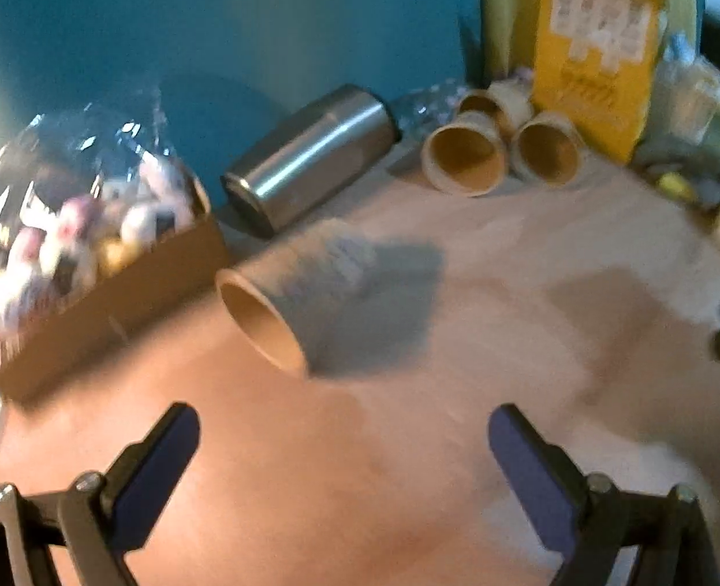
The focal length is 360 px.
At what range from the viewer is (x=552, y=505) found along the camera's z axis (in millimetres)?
65

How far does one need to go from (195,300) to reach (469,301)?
20.5 cm

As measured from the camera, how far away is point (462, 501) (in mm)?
154

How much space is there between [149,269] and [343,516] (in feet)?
0.67

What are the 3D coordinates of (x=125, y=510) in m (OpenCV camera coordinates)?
(-0.053, 0.049, 0.057)

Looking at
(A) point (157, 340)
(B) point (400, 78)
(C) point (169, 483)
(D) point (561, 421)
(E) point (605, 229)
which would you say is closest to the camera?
(C) point (169, 483)

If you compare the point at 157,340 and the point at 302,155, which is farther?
the point at 302,155

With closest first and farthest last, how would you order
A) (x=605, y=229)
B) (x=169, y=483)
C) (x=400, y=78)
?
1. (x=169, y=483)
2. (x=605, y=229)
3. (x=400, y=78)

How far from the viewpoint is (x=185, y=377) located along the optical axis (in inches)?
8.44

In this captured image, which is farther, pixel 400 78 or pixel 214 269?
pixel 400 78

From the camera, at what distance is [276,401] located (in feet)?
0.66

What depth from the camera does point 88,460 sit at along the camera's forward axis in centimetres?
17.3

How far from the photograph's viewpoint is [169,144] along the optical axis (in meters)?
0.27

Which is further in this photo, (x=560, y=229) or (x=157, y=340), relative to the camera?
(x=560, y=229)

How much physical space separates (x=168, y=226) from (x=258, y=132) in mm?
151

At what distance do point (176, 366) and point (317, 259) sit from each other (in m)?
0.13

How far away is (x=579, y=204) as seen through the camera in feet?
0.95

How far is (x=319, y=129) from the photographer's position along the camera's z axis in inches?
10.71

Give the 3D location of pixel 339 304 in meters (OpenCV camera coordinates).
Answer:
(-0.012, 0.006, 0.206)

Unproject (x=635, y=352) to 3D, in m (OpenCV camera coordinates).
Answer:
(0.195, 0.038, 0.191)

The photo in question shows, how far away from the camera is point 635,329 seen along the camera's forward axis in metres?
0.20

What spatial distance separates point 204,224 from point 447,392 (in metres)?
0.19

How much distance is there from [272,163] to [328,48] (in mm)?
157
